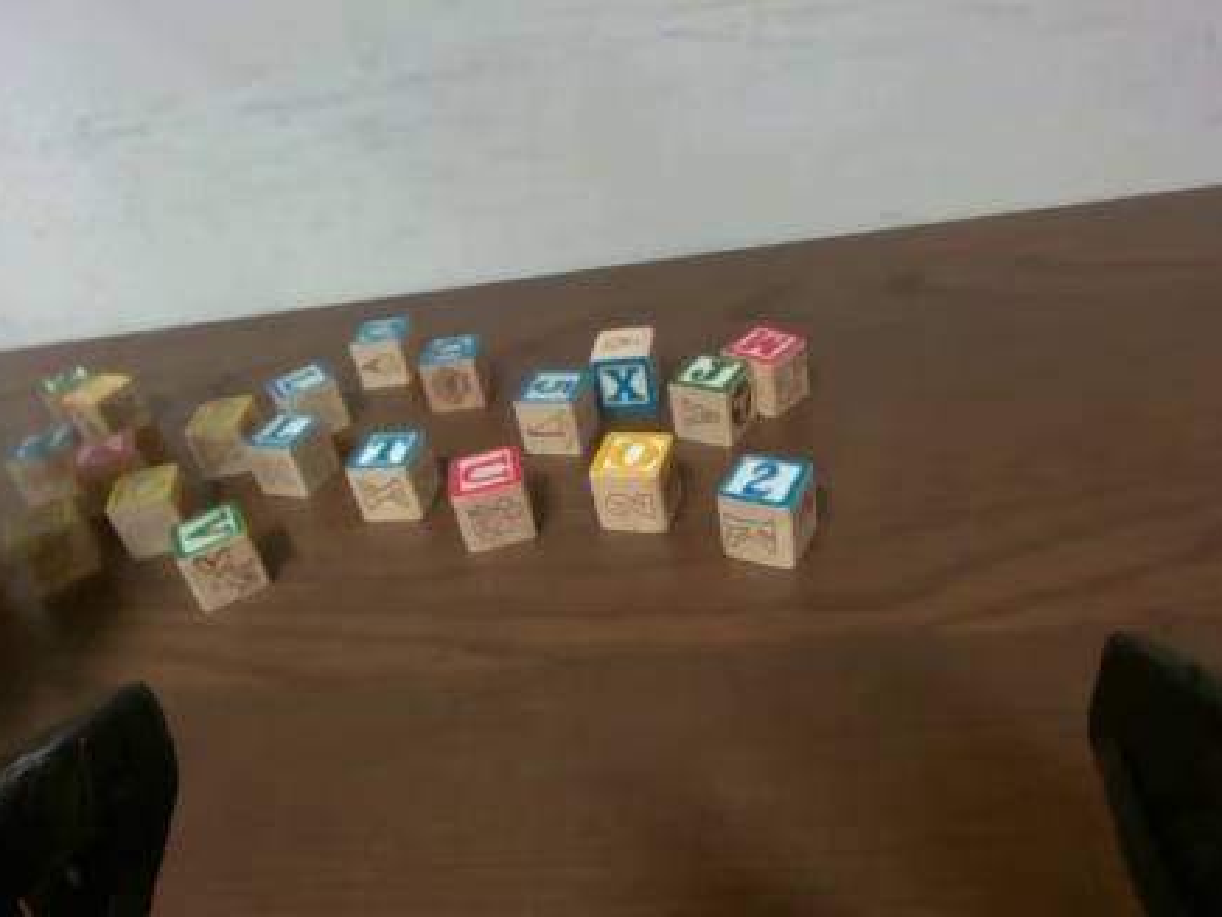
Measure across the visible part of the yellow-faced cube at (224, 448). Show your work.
Real size ≈ 4.2 cm
Endpoints: (219, 398), (228, 476)
Apparent size = √((228 - 219)² + (476 - 398)²) = 79 px
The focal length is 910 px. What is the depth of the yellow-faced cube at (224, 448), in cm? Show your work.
Distance from the camera = focal length × real size / apparent size = 910 × 4.2 / 79 = 48.4 cm
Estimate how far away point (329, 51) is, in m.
0.56
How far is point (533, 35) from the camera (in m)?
0.55
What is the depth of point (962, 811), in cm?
25.4
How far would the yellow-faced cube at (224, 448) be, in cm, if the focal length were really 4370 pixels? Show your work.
Distance from the camera = focal length × real size / apparent size = 4370 × 4.2 / 79 = 232.3 cm
